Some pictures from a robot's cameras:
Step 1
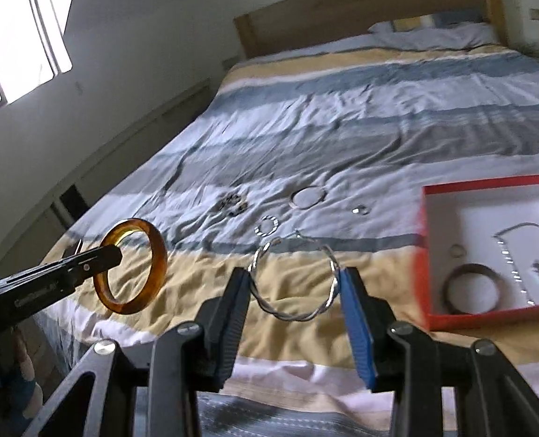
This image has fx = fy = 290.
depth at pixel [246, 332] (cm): 32.5
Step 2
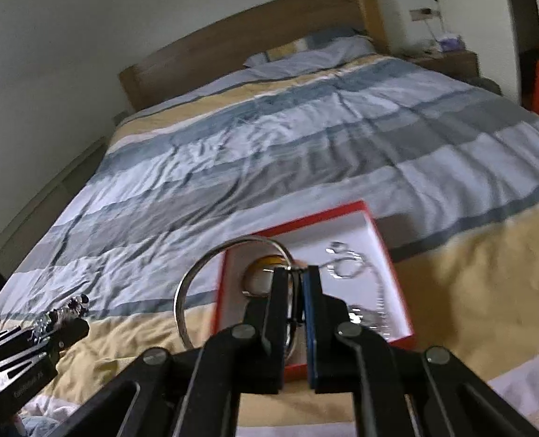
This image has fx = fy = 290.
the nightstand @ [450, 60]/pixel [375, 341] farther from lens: nightstand @ [450, 60]
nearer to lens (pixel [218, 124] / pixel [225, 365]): pixel [225, 365]
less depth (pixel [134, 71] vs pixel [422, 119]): pixel [422, 119]
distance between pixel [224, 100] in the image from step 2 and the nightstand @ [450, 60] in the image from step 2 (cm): 135.4
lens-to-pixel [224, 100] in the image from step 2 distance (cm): 141.1
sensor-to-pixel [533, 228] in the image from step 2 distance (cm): 23.7
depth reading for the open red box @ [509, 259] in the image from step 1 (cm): 25.9
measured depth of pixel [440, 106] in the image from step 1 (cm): 61.1
